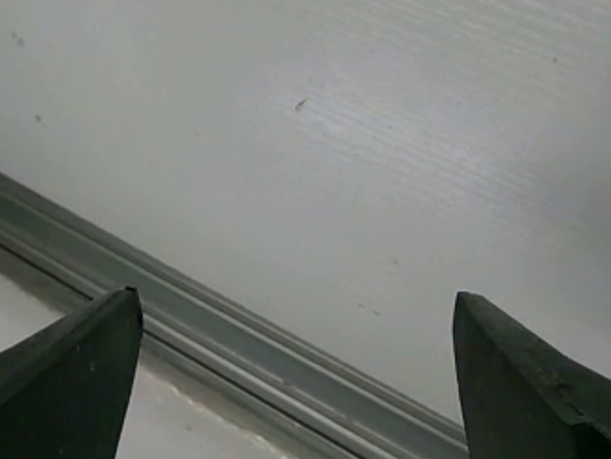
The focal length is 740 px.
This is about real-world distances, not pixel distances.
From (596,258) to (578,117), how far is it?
0.05m

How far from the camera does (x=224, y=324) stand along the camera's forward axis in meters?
0.37

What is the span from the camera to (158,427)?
41.2cm

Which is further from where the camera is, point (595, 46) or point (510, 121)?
point (510, 121)

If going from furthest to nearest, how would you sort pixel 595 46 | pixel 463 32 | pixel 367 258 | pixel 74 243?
pixel 74 243, pixel 367 258, pixel 463 32, pixel 595 46

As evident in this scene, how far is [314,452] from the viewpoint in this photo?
1.201ft

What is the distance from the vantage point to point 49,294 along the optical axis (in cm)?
43.5

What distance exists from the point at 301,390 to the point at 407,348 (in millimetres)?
72

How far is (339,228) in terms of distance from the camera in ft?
0.99

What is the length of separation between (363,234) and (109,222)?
0.15 meters

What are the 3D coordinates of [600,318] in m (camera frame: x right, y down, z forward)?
(0.103, 0.031, 0.256)

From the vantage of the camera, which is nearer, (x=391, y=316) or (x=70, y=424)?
(x=70, y=424)

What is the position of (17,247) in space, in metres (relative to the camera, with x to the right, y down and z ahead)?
(-0.172, 0.011, 0.445)

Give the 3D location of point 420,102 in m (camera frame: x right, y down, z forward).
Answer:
(0.041, -0.045, 0.261)

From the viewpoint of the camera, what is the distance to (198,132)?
12.68 inches

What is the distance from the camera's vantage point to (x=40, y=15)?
0.35 metres

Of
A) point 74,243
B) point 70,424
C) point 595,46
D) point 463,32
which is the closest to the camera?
point 70,424

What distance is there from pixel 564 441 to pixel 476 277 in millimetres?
201

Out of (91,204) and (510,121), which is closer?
(510,121)

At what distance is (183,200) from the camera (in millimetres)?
344

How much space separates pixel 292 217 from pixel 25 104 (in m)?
0.16

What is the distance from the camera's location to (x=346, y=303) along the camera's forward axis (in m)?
0.32

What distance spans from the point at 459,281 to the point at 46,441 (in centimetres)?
20.3
